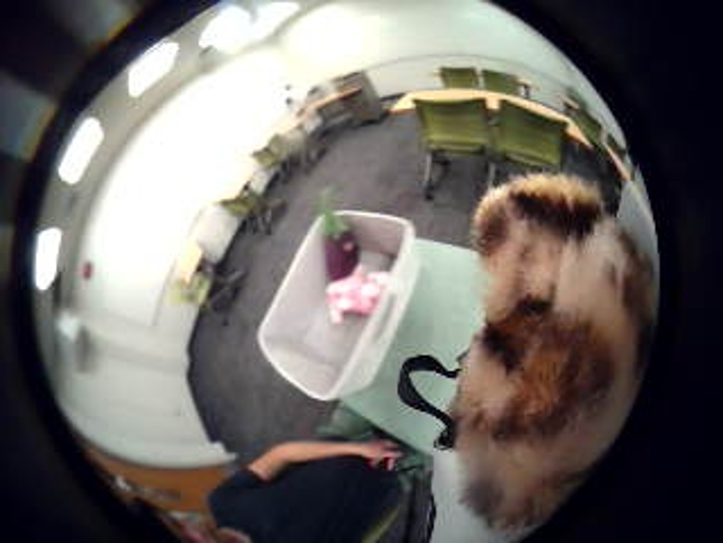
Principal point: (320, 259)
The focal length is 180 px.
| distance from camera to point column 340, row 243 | 44 cm |
